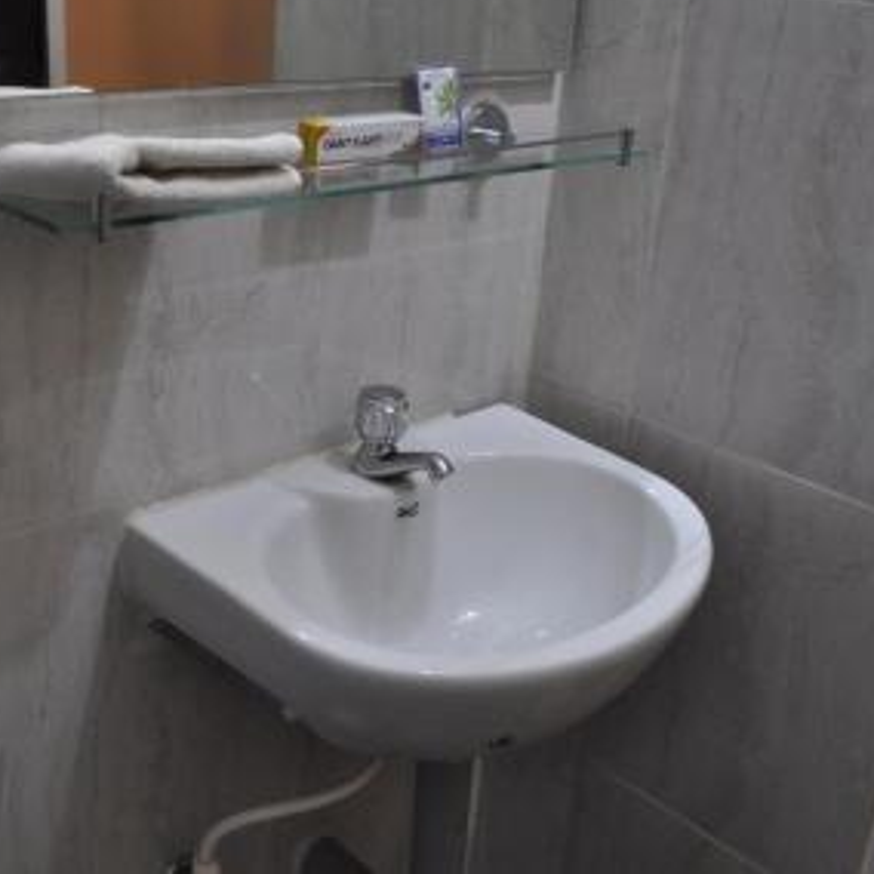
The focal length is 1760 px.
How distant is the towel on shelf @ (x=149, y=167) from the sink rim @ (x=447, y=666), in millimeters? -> Roughly 409mm.
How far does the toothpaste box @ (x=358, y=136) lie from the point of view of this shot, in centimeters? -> I'd say 142.0cm.
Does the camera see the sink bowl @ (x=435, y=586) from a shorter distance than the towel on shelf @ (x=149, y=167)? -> no
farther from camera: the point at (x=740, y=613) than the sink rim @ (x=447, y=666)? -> yes
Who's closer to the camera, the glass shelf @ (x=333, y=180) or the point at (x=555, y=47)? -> The glass shelf @ (x=333, y=180).
